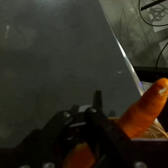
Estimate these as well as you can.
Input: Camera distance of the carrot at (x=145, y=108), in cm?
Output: approx. 13 centimeters
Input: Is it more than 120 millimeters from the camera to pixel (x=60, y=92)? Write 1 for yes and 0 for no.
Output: 1
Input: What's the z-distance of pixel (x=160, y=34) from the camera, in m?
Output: approx. 1.34 meters
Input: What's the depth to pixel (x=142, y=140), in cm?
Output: approx. 9 centimeters
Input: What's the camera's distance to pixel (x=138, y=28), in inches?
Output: approx. 50 inches
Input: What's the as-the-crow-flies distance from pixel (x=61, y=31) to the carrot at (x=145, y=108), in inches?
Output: approx. 5 inches
